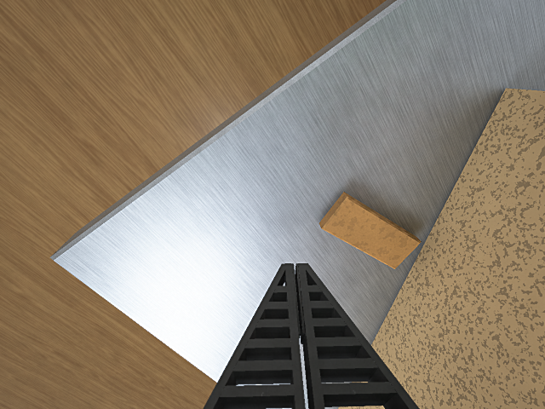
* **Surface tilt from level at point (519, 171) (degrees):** 90 degrees
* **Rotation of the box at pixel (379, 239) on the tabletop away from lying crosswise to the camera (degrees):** 33 degrees
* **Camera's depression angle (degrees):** 64 degrees
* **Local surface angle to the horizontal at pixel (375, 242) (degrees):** 0 degrees
